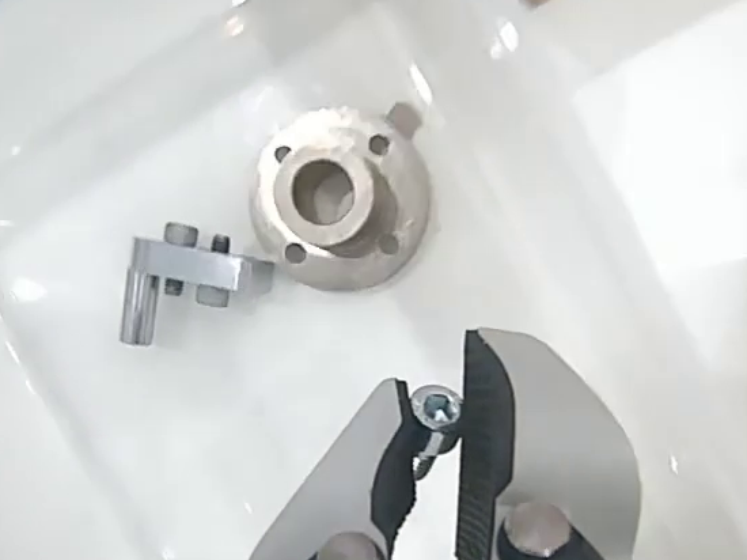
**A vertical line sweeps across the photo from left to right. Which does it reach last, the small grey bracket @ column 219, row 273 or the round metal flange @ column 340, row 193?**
the round metal flange

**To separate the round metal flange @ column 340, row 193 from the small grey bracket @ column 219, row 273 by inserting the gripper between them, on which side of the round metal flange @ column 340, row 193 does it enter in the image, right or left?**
left

